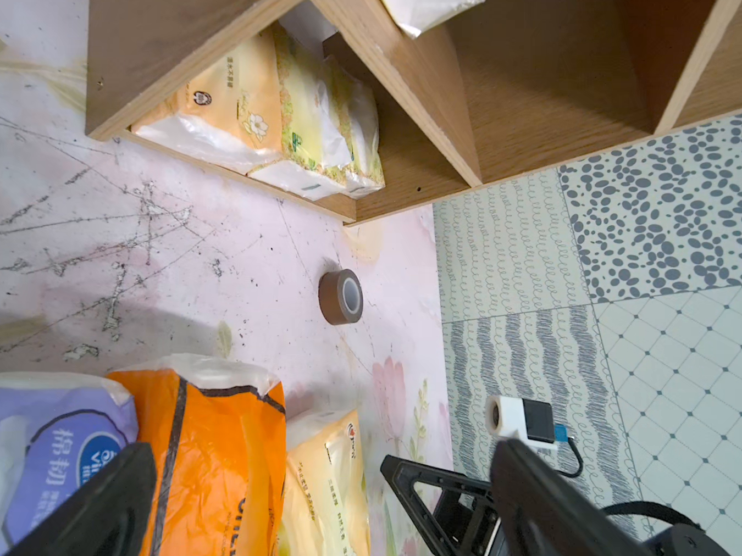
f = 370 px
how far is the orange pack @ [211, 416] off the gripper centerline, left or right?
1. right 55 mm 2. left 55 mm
2. left 55 mm

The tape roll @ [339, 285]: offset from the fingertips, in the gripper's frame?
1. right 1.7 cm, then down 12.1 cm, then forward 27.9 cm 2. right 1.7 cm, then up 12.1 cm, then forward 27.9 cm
1. right 1.7 cm, then down 12.1 cm, then forward 27.9 cm

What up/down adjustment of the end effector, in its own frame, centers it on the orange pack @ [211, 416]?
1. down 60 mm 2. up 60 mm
1. down 60 mm

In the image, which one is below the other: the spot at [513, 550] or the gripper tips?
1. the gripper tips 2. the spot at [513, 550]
2. the spot at [513, 550]

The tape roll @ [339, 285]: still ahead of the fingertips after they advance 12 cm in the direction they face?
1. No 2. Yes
2. Yes

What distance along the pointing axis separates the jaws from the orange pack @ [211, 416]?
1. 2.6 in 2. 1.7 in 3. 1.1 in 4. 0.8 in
1. 2.6 in

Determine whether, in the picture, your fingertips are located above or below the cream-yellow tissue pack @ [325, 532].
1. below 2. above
2. above

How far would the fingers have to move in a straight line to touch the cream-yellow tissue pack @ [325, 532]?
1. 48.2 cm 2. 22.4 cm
2. 22.4 cm

